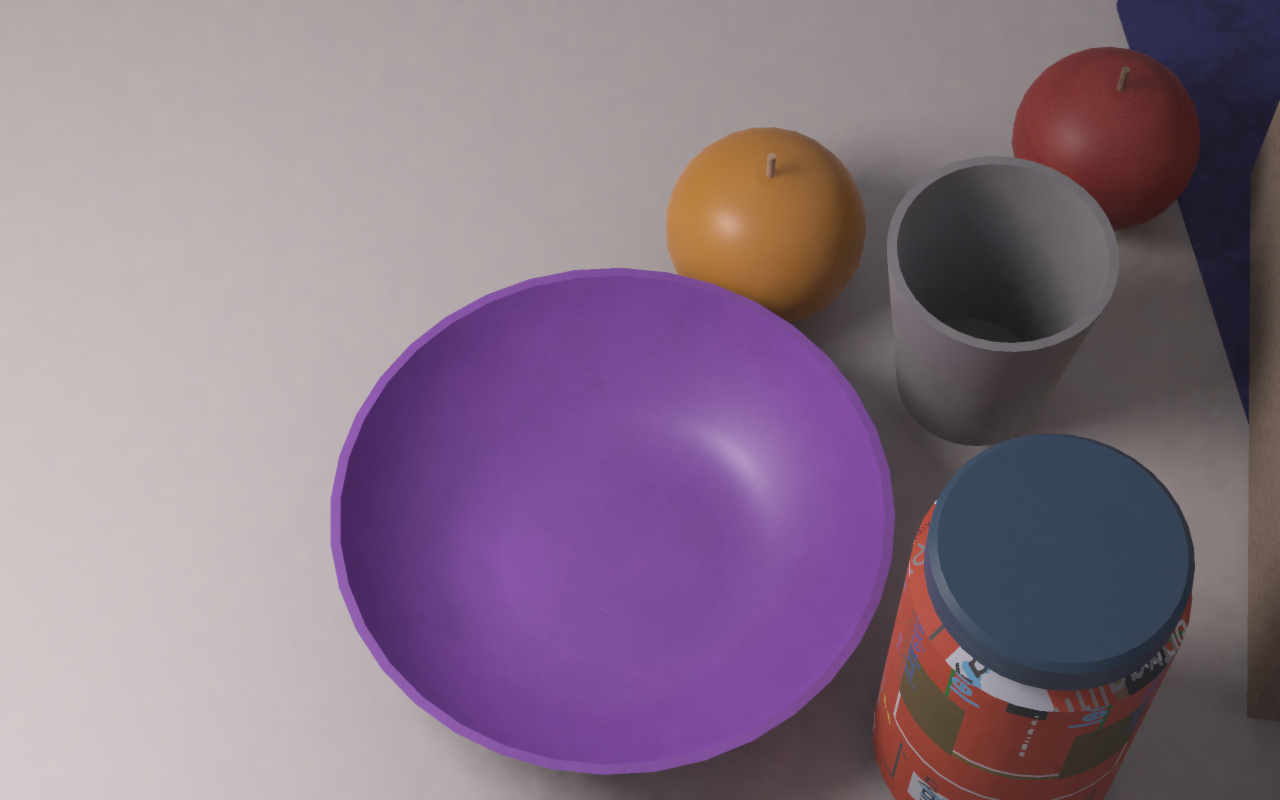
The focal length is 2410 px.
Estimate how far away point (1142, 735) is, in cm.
72.8
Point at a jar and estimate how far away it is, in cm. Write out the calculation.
Pixel: (1033, 625)
Edges: (901, 597), (1171, 660)
Span in the image = √((1171 − 901)² + (660 − 597)²) = 277 px
Physical span ≈ 7.0 cm
Distance from the camera = focal length × physical span / span in the image = 2410 × 7.0 / 277 = 60.9 cm
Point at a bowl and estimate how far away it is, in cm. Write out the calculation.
Pixel: (612, 521)
Edges: (330, 521), (894, 521)
Span in the image = 894 − 330 = 564 px
Physical span ≈ 16.8 cm
Distance from the camera = focal length × physical span / span in the image = 2410 × 16.8 / 564 = 71.8 cm
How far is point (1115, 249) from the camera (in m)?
0.720
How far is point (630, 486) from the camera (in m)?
0.764
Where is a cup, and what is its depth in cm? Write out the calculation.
Pixel: (993, 285)
Edges: (905, 407), (1055, 170)
Span in the image = √((1055 − 905)² + (407 − 170)²) = 280 px
Physical span ≈ 9.2 cm
Distance from the camera = focal length × physical span / span in the image = 2410 × 9.2 / 280 = 79.2 cm
